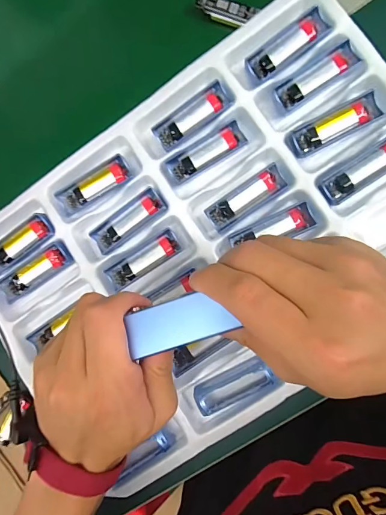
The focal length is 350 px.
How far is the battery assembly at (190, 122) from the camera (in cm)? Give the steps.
Edge pixels: (161, 142), (220, 97)
Actual size: about 7.4 cm
Size in the image = sqrt((220 - 161)^2 + (142 - 97)^2) = 74 px
Depth = focal length * actual size / size in the image = 350 * 7.4 / 74 = 35.0 cm
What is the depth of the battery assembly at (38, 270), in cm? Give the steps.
Edge pixels: (10, 287), (63, 253)
Actual size: about 6.7 cm
Size in the image = sqrt((63 - 10)^2 + (287 - 253)^2) = 63 px
Depth = focal length * actual size / size in the image = 350 * 6.7 / 63 = 37.2 cm
